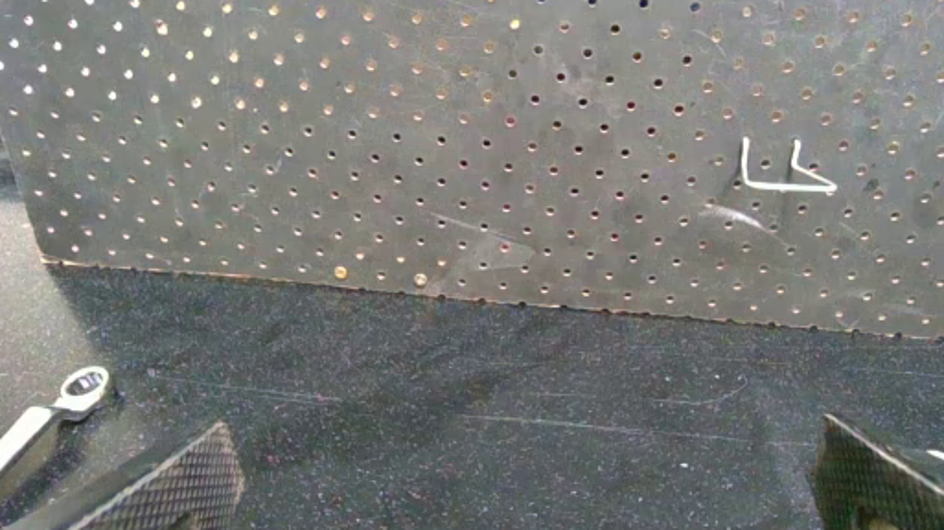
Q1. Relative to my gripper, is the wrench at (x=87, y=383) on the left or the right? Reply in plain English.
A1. To bring the tool in line with the wrench at (x=87, y=383), nudge it left.

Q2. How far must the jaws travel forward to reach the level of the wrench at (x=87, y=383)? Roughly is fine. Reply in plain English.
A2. The wrench at (x=87, y=383) lies ahead of the gripper tips, along the gripper axis, by 16 cm.

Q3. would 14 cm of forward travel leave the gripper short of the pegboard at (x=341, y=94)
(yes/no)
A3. yes

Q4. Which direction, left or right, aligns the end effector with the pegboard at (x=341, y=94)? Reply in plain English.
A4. The side of the gripper that the pegboard at (x=341, y=94) is on is the left.

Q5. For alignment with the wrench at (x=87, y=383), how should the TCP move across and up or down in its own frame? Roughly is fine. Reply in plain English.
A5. Aligning the claw with the wrench at (x=87, y=383) in the gripper's own frame takes 23 cm left and 13 cm down.

